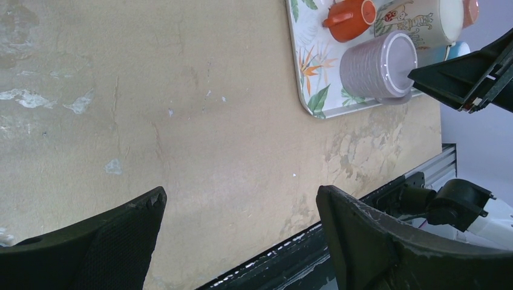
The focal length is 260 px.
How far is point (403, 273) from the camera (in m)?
0.072
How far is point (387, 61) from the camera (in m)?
0.383
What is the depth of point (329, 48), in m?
0.433
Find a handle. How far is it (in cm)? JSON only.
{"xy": [336, 19], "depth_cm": 40.0}
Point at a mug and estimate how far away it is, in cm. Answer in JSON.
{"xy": [351, 14], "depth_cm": 39.3}
